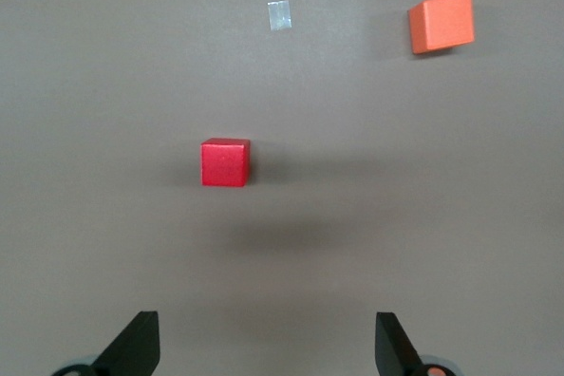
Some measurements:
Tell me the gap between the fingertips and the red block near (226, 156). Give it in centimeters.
26.3cm

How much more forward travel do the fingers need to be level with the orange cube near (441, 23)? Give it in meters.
0.232m

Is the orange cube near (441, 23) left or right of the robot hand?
right

